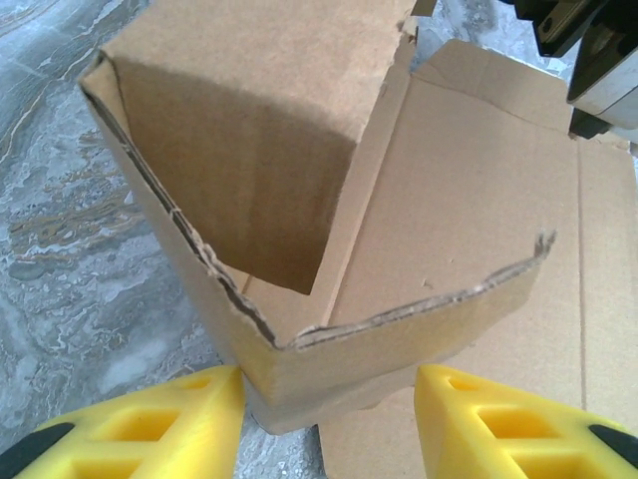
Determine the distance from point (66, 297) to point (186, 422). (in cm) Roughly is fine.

16 cm.

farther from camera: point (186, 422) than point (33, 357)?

Nope.

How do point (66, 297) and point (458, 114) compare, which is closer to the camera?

Point (66, 297).

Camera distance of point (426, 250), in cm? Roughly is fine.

24 cm.

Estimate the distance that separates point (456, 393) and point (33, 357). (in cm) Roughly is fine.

19 cm.

